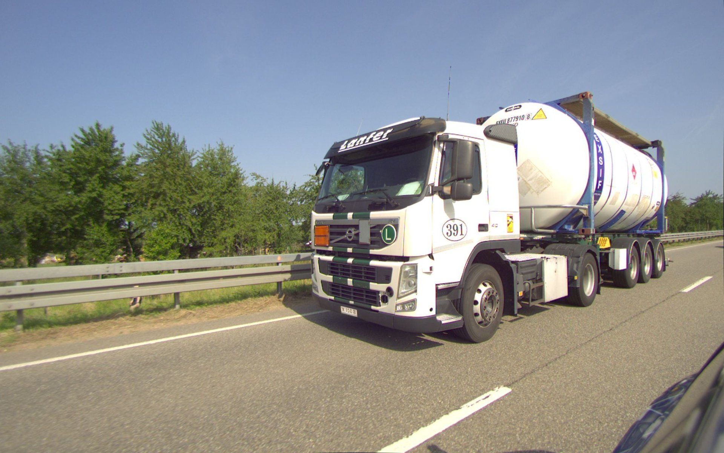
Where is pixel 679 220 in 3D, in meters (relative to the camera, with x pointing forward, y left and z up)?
(76.61, -65.99, 0.35)

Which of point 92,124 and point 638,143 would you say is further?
point 92,124

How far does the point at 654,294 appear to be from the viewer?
8005 millimetres

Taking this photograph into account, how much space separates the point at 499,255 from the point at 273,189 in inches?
1354

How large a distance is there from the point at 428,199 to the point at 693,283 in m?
9.28

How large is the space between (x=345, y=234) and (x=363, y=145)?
4.46 ft

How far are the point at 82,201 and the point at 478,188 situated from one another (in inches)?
1342

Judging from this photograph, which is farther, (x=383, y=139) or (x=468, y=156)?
(x=468, y=156)

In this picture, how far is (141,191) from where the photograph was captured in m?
34.5

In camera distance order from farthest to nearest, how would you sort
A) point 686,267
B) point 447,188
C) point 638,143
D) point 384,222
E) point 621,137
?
1. point 686,267
2. point 638,143
3. point 621,137
4. point 384,222
5. point 447,188

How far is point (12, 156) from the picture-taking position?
1096 inches

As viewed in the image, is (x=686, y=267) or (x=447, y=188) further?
(x=686, y=267)

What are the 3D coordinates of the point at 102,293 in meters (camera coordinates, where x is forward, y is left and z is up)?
(5.49, 3.74, -1.01)

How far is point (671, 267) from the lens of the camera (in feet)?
43.0

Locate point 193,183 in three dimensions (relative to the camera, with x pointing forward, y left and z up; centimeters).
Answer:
(3496, 1526, 351)

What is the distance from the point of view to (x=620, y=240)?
923 centimetres

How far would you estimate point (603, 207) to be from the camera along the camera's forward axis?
8.12m

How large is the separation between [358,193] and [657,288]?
7974 millimetres

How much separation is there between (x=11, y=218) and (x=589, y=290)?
36868 millimetres

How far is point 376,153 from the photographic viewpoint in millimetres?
5705

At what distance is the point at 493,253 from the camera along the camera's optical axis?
5468 mm

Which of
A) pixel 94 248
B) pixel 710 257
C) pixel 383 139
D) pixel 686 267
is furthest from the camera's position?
pixel 94 248

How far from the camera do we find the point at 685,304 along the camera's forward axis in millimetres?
7070
